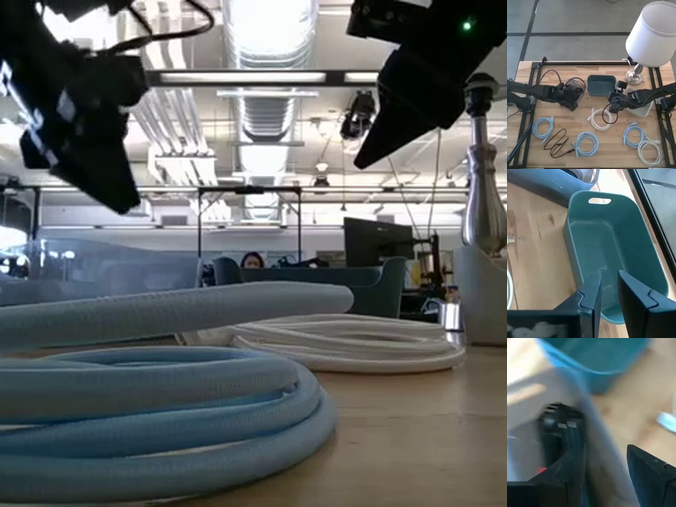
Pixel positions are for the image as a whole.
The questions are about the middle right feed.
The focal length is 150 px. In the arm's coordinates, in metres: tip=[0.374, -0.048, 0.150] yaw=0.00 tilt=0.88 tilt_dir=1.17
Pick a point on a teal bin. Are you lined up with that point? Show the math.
Teal bin: pixel (608, 249)
Going straight down, the gripper lands at: (561, 302)
Gap right in the picture ≈ 0.089 m
Gap up in the picture ≈ 0.114 m
Picture right, in the arm's axes = (cos(yaw), sin(yaw)) = (cos(0.00), sin(0.00)) = (1.000, 0.000)
Picture up, in the arm's axes = (-sin(yaw), cos(yaw)) = (0.000, 1.000)
Move = gap right × picture right + gap up × picture up = 0.089 × (1.000, 0.000) + 0.114 × (0.000, 1.000) = (0.089, 0.114) m
Goal = tip + move = (0.374, -0.048) + (0.089, 0.114) = (0.463, 0.066) m
Distance to move = √(0.089² + 0.114²) = 0.145 m
Lined up (within 0.02 m)? 0.145 ≥ 0.02, so no
